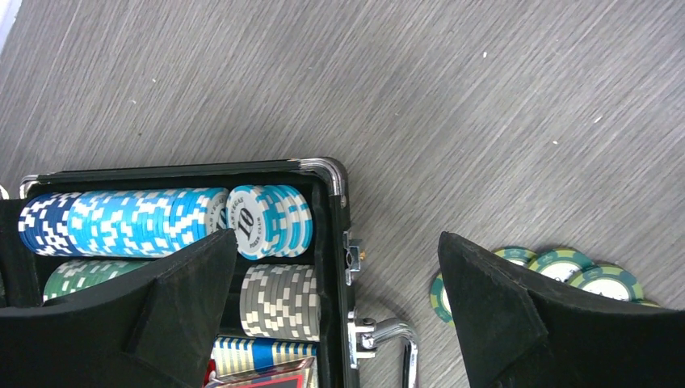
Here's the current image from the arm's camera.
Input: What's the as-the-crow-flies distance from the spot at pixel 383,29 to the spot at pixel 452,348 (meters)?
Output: 0.187 meters.
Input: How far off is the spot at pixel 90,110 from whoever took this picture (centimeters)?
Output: 23.6 centimeters.
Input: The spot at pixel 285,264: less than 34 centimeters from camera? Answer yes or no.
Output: Yes.
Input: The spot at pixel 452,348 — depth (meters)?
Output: 0.206 meters.
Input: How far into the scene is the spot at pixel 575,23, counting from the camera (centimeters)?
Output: 16.8 centimeters.
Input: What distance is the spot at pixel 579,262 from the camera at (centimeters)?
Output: 17.9 centimeters.
